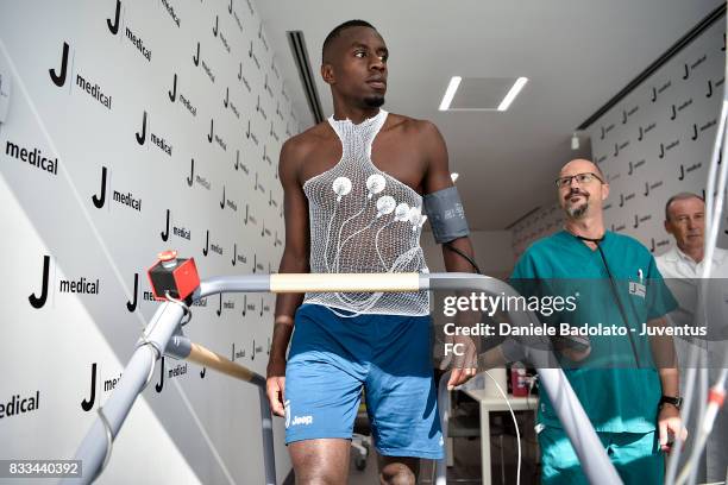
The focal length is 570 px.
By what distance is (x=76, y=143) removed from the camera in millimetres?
1315

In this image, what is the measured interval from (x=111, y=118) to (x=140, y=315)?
557mm

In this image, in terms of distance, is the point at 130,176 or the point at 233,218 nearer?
the point at 130,176

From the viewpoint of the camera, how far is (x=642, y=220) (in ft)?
16.0

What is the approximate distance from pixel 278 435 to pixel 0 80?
10.9 ft

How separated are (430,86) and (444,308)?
3.72 metres

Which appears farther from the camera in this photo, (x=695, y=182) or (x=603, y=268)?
(x=695, y=182)

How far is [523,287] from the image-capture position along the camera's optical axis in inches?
61.1

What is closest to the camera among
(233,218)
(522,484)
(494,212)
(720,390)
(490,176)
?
(720,390)

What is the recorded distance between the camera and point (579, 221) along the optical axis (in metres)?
1.99

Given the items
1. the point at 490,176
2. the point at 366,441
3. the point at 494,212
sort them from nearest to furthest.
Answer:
the point at 366,441 → the point at 490,176 → the point at 494,212

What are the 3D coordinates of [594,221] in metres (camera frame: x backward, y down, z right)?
(-1.98, -0.07, 0.80)

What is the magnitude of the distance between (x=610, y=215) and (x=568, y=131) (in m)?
1.01

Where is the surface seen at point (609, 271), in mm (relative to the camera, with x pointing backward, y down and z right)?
(-1819, 94, 790)

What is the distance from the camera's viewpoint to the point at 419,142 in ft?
4.50

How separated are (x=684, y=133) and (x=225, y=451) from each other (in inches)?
152

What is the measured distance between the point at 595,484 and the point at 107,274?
1.21 meters

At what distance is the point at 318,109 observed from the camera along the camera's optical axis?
5.16 m

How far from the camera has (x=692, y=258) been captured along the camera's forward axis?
9.80 feet

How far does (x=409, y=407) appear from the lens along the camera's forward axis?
124 cm

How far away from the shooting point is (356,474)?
13.8 ft

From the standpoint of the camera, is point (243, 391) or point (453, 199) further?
point (243, 391)

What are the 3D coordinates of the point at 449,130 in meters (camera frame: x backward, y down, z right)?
(-5.74, -1.14, 0.86)
